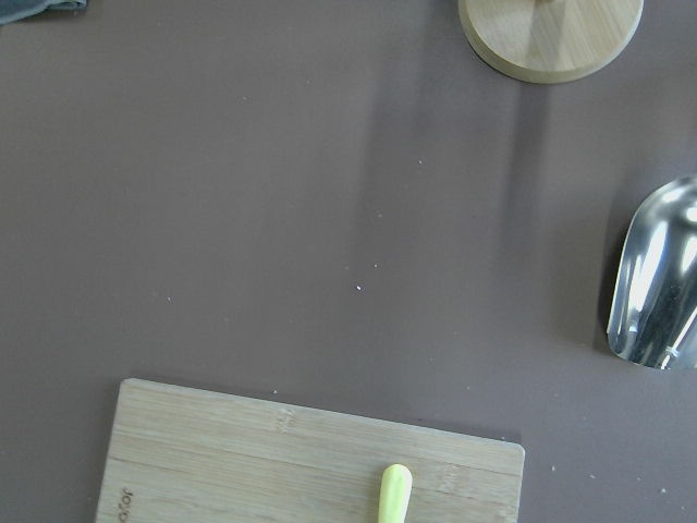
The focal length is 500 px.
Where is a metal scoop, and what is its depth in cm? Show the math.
Pixel: (651, 326)
Endpoints: (652, 193), (652, 366)
Apparent span = 366 - 193 = 173 px
Physical span ≈ 13.0 cm
Distance = focal length · physical span / apparent span = 500 · 13.0 / 173 = 37.6 cm
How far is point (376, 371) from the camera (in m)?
0.411
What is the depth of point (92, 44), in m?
0.481
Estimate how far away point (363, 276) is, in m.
0.422
